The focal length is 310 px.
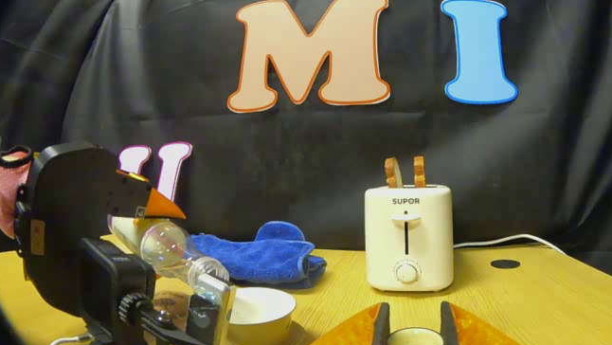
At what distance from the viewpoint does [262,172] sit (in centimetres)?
73.6

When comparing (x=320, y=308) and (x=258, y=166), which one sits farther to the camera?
(x=258, y=166)

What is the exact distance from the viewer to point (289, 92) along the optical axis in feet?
2.27

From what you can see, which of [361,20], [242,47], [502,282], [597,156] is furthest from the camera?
[242,47]

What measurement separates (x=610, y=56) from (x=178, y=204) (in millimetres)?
1186

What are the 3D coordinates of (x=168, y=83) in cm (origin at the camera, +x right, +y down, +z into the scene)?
(-42.3, -27.4, 79.6)

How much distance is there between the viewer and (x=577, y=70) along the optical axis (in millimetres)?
437

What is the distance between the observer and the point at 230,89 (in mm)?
737

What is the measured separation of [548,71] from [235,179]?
2.604 ft

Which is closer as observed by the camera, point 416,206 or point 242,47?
point 416,206

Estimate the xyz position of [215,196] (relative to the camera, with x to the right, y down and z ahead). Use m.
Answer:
(-0.239, 0.068, 0.771)

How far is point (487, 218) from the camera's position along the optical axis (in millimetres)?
559

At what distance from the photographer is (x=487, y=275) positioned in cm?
40.3

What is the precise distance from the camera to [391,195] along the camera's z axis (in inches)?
15.45

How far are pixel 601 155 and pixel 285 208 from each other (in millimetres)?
751

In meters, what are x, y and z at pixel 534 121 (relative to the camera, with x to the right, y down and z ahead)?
(0.468, -0.128, 0.496)

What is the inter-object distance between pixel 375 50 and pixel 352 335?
2.169 ft

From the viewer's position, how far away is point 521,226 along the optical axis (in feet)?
1.73

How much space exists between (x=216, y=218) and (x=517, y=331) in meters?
0.72

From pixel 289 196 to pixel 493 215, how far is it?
47.3 centimetres

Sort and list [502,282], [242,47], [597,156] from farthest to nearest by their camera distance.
[242,47]
[597,156]
[502,282]

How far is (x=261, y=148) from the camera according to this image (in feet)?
2.39

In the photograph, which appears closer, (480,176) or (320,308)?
(320,308)
